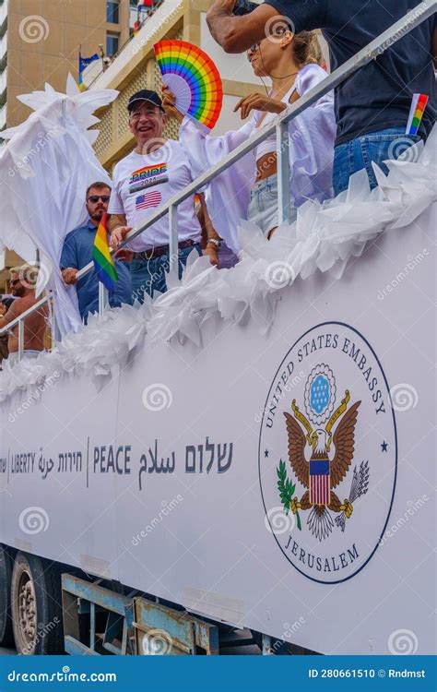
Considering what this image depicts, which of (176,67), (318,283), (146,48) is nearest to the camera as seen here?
(318,283)

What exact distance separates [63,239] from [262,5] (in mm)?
3794

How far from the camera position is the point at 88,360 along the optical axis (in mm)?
5609

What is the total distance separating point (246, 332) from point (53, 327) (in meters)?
3.25

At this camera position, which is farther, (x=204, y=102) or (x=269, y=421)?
(x=204, y=102)

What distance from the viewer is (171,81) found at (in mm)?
5242

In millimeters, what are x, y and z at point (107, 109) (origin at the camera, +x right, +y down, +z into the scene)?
(-2318, -4935, 19906)

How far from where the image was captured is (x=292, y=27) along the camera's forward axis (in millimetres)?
3535

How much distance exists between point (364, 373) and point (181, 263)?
206cm

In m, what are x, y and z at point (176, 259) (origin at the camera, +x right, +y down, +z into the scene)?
(-0.21, -0.43, 4.80)

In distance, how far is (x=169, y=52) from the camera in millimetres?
5215

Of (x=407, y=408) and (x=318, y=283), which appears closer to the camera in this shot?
(x=407, y=408)

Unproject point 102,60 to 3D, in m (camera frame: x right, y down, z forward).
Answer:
(-2.81, -6.93, 23.16)

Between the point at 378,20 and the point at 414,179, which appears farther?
the point at 378,20

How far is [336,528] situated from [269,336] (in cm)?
85

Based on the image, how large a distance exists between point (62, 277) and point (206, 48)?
31.8ft

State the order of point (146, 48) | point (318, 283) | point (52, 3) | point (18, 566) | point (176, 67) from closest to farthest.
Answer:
point (318, 283)
point (176, 67)
point (18, 566)
point (146, 48)
point (52, 3)

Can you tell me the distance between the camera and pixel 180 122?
5500mm

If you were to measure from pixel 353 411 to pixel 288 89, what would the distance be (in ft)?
6.39

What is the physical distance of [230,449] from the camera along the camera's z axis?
3854 mm

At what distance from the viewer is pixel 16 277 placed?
30.8 feet

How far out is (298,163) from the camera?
13.5ft

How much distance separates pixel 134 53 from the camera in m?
18.5
